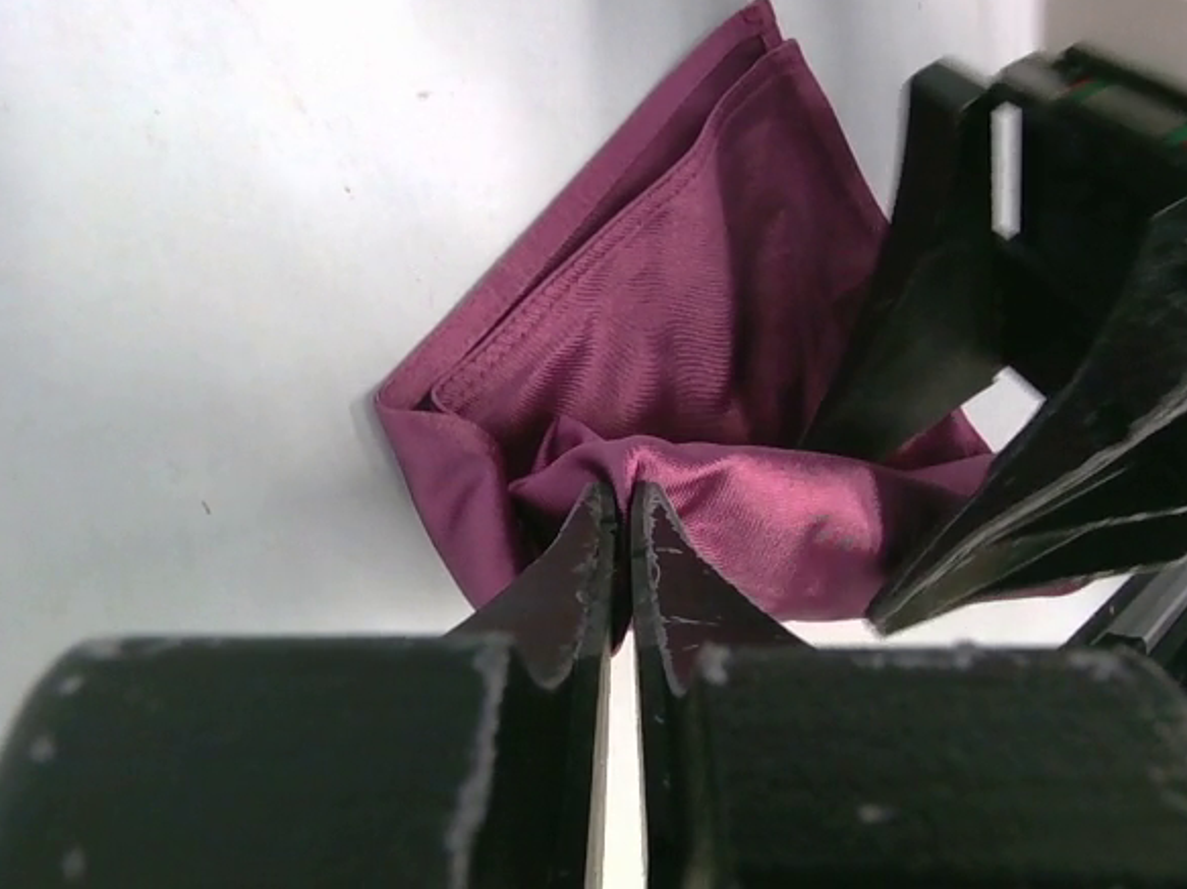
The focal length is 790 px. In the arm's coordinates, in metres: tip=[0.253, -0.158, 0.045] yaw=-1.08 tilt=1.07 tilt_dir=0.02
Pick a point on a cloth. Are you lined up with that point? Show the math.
Cloth: pixel (654, 334)
Spot straight below the gripper: (526, 481)
Error right in the image ~ 0.042 m
Error up in the image ~ 0.036 m
Image right, in the arm's axes = (cos(yaw), sin(yaw)) = (cos(-1.08), sin(-1.08)) = (0.471, -0.882)
Image up, in the arm's axes = (-sin(yaw), cos(yaw)) = (0.882, 0.471)
Move = error right * image right + error up * image up = 0.042 * (0.471, -0.882) + 0.036 * (0.882, 0.471) = (0.052, -0.020) m
New position = tip + move = (0.253, -0.158) + (0.052, -0.020) = (0.305, -0.178) m
Distance to move = sqrt(0.052**2 + (-0.020)**2) = 0.056 m
Lined up (within 0.02 m)? 0.056 >= 0.02, so no
